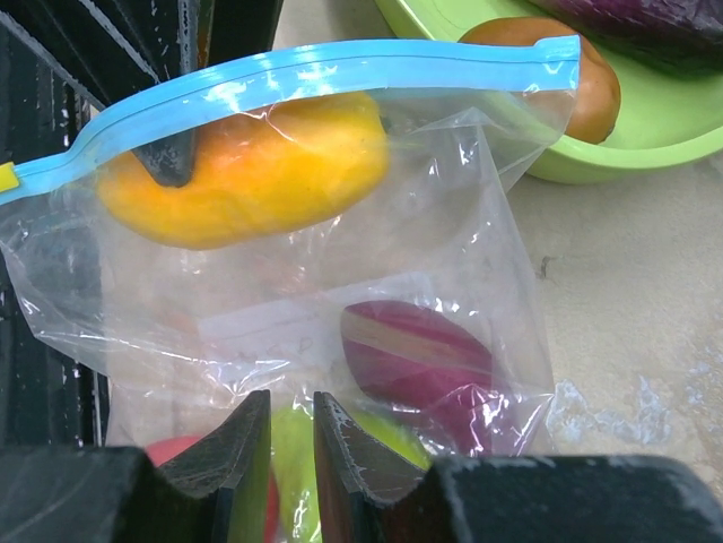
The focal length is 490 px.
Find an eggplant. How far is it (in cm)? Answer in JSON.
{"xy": [696, 39], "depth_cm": 23.8}
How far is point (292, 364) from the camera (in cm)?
25.8
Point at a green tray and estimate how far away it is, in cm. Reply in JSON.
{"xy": [686, 118], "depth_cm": 26.6}
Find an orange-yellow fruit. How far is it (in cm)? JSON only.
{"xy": [290, 157], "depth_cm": 15.5}
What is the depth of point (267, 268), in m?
0.271
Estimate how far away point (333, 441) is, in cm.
9.6
